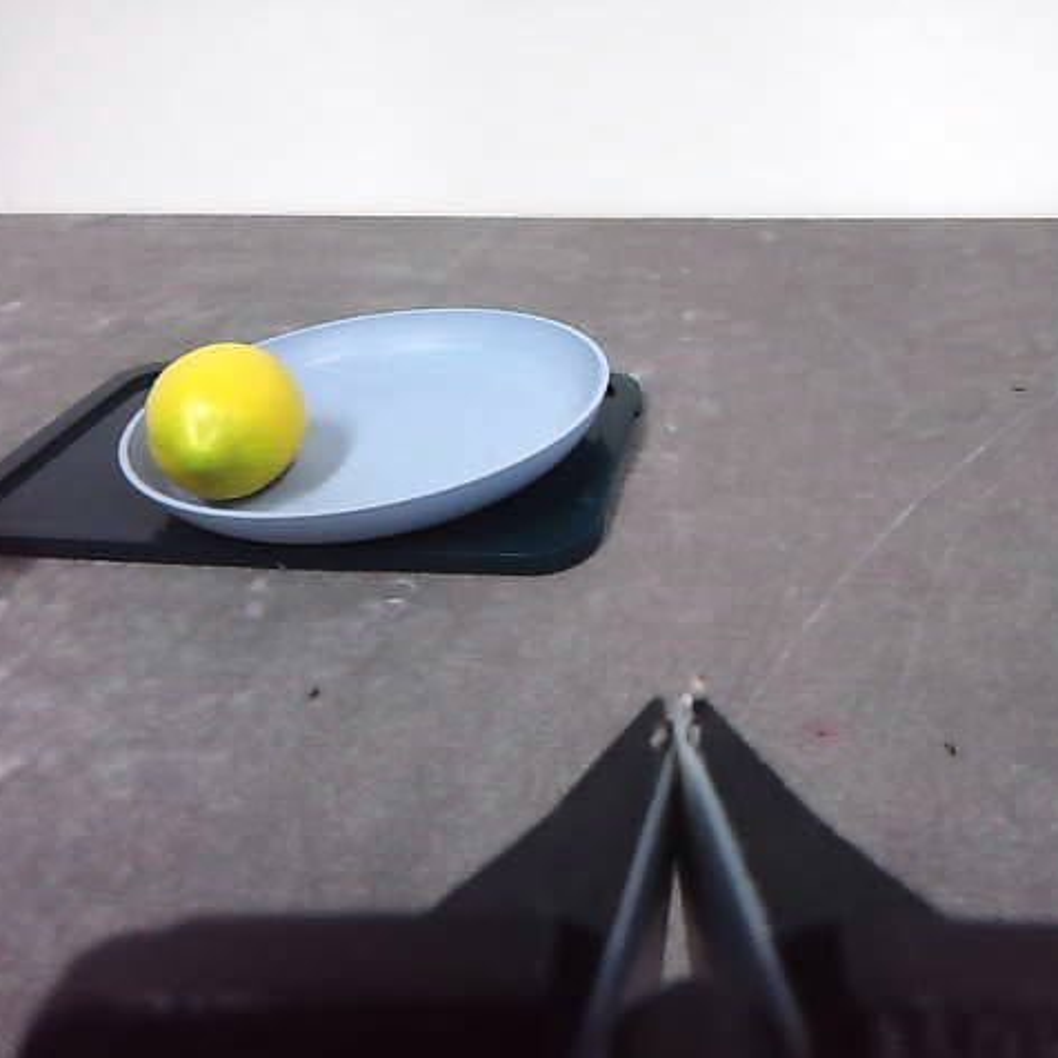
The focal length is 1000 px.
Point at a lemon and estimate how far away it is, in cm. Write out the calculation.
Position in the image: (223, 405)
Endpoints: (169, 475), (280, 363)
Apparent size = sqrt((280 - 169)**2 + (475 - 363)**2) = 158 px
Real size ~ 6.2 cm
Distance = focal length * real size / apparent size = 1000 * 6.2 / 158 = 39.2 cm
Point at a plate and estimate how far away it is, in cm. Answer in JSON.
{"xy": [441, 410], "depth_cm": 45.7}
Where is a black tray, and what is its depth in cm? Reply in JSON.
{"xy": [61, 498], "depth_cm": 41.1}
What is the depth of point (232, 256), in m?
0.689
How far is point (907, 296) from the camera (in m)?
0.600
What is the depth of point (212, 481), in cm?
37.4
